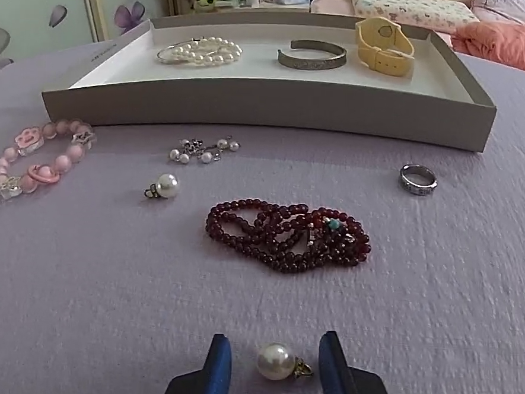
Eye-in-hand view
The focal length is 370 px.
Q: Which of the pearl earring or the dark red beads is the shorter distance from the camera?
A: the pearl earring
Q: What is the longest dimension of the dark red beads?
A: approximately 74 mm
